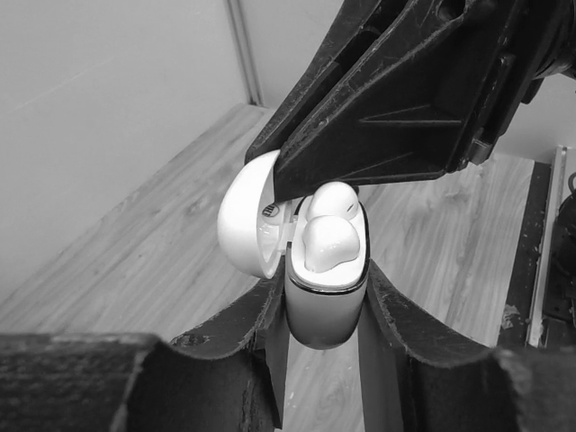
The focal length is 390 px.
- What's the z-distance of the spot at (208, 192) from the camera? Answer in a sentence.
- The z-distance from the camera to the spot at (208, 192) is 78 centimetres.
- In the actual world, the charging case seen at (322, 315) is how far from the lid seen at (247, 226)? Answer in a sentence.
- The charging case seen at (322, 315) and the lid seen at (247, 226) are 3 centimetres apart.
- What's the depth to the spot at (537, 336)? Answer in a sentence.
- The spot at (537, 336) sits 47 centimetres from the camera.
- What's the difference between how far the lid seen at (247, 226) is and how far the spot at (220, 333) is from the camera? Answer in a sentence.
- Behind the spot at (220, 333), at a greater camera distance, sits the lid seen at (247, 226), by 3 centimetres.
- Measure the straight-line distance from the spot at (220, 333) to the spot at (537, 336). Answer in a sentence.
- The distance separating the spot at (220, 333) and the spot at (537, 336) is roughly 53 centimetres.
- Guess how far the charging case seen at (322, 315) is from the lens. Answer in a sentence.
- The z-distance from the camera to the charging case seen at (322, 315) is 10 centimetres.
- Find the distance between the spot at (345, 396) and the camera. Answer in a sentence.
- The spot at (345, 396) has a depth from the camera of 46 centimetres.
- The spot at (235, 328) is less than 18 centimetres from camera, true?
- yes
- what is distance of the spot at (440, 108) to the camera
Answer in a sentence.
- The depth at the spot at (440, 108) is 15 centimetres.
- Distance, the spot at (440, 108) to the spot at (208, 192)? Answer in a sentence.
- The vector from the spot at (440, 108) to the spot at (208, 192) has a length of 67 centimetres.
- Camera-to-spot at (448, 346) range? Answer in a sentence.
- The depth at the spot at (448, 346) is 7 centimetres.
